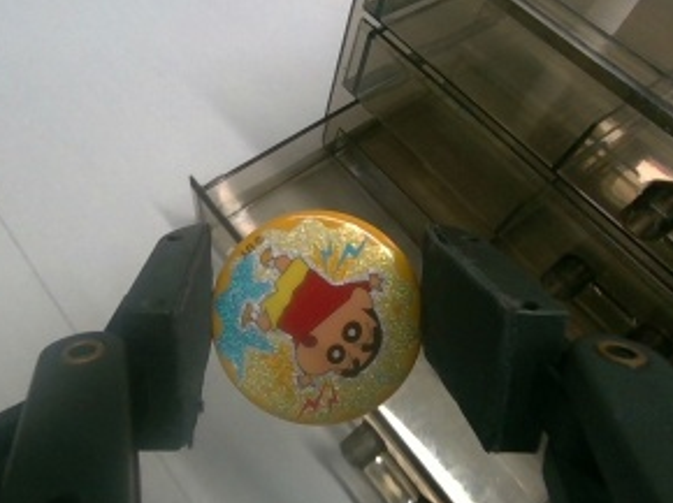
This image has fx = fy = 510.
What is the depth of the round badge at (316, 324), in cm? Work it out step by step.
Real span ≈ 3.6 cm
Endpoints: (316, 212), (316, 423)
Apparent span = 423 − 212 = 211 px
Depth = focal length × real span / apparent span = 510 × 3.6 / 211 = 8.7 cm
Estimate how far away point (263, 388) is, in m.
0.085
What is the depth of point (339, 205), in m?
0.205
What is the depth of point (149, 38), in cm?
25.0
